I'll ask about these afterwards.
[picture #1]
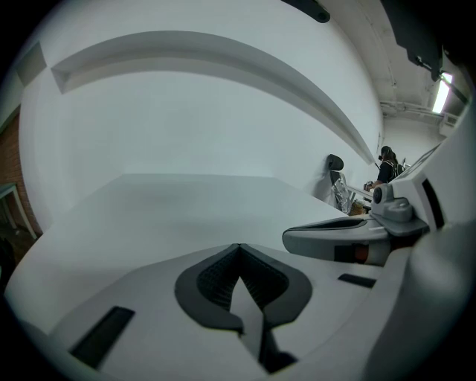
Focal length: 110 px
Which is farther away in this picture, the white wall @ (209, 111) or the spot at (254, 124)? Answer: The spot at (254, 124).
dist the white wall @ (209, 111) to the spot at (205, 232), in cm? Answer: Approx. 58.5 centimeters.
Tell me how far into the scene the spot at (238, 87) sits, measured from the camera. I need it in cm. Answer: Approx. 50.6 centimeters.
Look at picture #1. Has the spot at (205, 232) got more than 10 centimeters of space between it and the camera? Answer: Yes.
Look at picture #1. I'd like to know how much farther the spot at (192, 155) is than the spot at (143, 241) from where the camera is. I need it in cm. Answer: Approx. 40.1 centimeters.
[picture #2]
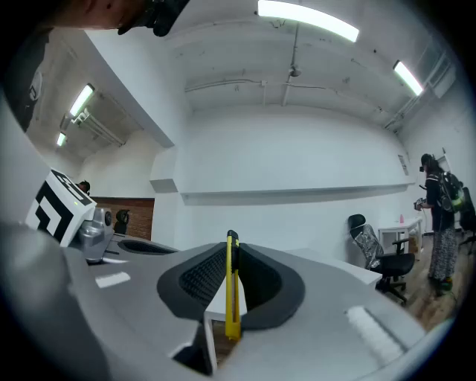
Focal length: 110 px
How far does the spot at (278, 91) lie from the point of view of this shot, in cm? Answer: Approx. 140.2 centimeters.
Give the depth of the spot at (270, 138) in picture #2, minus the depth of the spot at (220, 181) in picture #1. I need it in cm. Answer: 88.7 centimeters.
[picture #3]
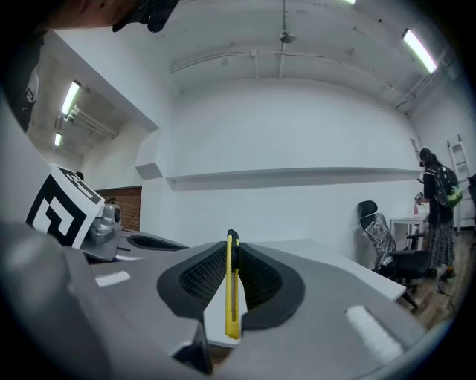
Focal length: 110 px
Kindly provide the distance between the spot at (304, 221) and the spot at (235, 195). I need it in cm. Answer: Approx. 78.1 centimeters.
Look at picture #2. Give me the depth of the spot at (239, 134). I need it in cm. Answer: Approx. 150.5 centimeters.
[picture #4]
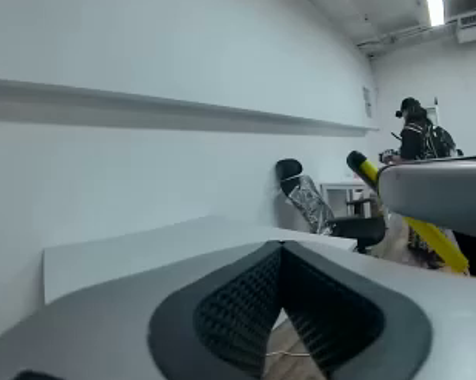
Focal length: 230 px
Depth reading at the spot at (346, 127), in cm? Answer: Approx. 284.2 centimeters.
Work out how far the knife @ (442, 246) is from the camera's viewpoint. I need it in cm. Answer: Approx. 10.5 centimeters.
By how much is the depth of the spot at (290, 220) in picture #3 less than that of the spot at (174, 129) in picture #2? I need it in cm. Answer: 27.7 centimeters.
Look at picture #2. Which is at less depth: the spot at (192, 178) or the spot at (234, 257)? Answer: The spot at (234, 257).
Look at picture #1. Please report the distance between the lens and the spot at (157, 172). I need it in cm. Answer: Approx. 53.3 centimeters.
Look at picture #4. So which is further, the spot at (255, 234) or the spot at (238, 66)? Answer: The spot at (238, 66).
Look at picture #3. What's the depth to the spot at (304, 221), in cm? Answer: Approx. 103.0 centimeters.
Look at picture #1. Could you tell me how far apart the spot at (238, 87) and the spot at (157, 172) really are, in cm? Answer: Approx. 65.7 centimeters.
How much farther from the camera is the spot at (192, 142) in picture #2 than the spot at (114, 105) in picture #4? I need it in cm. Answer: 42.1 centimeters.
